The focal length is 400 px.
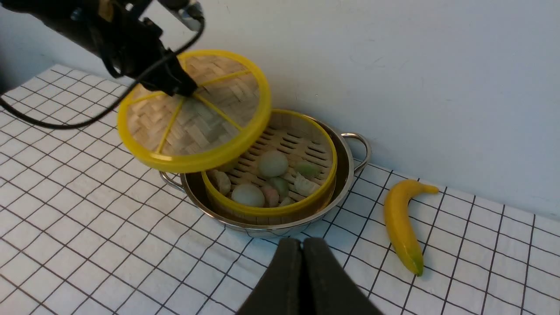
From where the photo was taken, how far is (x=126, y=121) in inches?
21.47

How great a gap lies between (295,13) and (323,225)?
1.104 ft

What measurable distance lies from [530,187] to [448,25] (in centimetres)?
30.2

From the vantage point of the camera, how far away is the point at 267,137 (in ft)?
2.359

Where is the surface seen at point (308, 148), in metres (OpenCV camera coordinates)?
(0.034, -0.028, 0.683)

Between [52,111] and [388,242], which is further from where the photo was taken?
[52,111]

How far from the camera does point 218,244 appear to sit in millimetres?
614

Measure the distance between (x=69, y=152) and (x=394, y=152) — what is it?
60.8 cm

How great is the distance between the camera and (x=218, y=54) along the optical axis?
0.625 m

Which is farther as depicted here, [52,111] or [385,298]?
[52,111]

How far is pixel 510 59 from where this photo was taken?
52.8 cm

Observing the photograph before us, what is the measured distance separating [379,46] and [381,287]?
0.352m

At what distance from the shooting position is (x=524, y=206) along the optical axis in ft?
2.180

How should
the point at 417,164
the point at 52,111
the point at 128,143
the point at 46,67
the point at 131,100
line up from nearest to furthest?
the point at 128,143 < the point at 131,100 < the point at 417,164 < the point at 52,111 < the point at 46,67

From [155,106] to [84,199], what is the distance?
248 millimetres

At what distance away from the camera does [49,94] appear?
2.946 ft

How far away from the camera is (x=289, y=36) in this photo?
64.5cm

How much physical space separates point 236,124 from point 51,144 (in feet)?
1.515

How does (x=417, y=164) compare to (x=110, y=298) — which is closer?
(x=110, y=298)

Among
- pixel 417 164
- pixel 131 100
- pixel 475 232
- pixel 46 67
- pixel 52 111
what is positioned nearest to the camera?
pixel 131 100

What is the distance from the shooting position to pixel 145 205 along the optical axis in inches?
26.31

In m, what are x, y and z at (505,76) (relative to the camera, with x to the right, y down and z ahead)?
(0.297, -0.120, 0.545)

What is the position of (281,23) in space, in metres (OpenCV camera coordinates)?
(-0.011, -0.225, 0.636)
